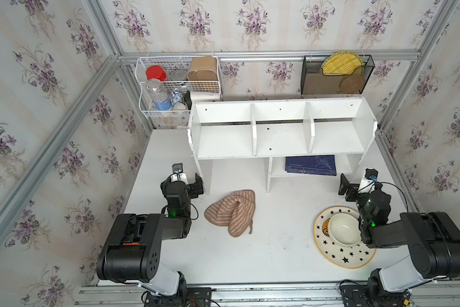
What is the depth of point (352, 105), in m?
0.835
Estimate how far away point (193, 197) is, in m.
0.871
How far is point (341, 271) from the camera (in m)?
0.808
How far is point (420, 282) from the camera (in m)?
0.529
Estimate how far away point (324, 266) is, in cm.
81.2
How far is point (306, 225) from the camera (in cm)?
89.9
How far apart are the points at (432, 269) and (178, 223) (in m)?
0.583
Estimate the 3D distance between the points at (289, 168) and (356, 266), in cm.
38.6
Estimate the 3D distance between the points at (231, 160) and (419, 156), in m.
0.815
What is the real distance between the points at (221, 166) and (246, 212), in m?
0.281
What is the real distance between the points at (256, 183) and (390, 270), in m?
0.544
